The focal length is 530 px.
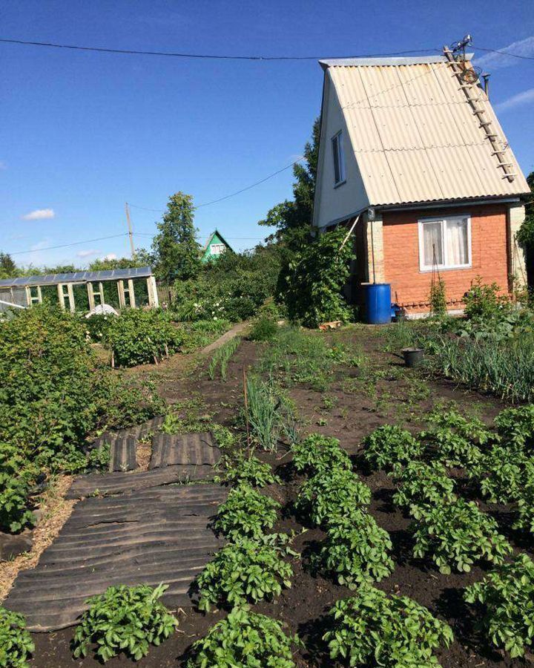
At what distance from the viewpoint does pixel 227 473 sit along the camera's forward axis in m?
4.66

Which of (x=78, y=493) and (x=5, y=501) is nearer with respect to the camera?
(x=5, y=501)

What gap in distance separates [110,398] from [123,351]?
12.3 ft

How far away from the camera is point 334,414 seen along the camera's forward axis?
6188 millimetres

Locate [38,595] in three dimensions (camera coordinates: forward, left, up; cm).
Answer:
(333, 144, -165)

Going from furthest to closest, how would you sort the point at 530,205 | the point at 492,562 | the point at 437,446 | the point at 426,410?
the point at 530,205
the point at 426,410
the point at 437,446
the point at 492,562

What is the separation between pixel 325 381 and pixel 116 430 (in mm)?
2887

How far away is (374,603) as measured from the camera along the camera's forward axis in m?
2.61

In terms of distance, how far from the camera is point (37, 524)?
426 cm

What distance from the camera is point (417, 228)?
13.1 metres

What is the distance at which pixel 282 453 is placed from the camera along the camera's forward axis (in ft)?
17.1

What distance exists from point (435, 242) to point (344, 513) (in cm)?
1090

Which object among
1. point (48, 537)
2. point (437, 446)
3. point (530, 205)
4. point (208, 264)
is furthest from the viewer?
point (208, 264)

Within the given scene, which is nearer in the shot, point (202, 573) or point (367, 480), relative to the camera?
point (202, 573)

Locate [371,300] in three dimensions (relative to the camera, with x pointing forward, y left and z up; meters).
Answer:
(12.57, -2.48, 0.79)

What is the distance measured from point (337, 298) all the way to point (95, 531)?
32.1 feet

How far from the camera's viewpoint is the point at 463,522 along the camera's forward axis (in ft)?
10.9

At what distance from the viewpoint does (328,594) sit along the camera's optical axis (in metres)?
3.16

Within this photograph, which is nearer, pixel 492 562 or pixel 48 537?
pixel 492 562

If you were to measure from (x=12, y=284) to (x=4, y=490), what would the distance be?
16973 mm

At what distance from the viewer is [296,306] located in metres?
13.9

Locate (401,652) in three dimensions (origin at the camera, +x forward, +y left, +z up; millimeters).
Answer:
(2334, -595, -1407)

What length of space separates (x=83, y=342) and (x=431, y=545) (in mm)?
6597
